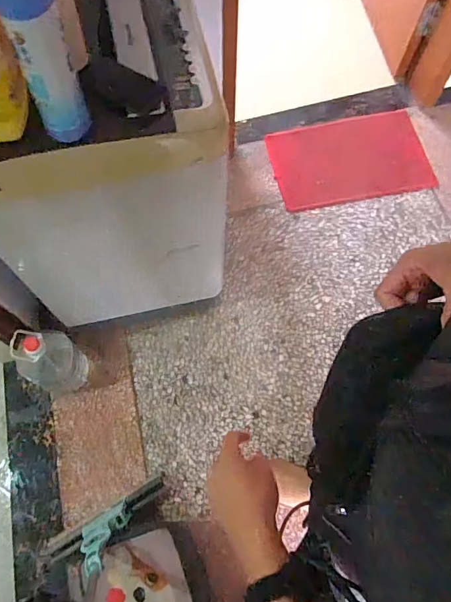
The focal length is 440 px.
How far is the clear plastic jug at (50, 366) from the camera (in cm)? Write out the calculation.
Edges: (14, 361), (90, 361)
Real size ≈ 23.4 cm
Size in pixels = 90 - 14 = 76 px
Distance = focal length * real size / size in pixels = 440 * 23.4 / 76 = 135.5 cm
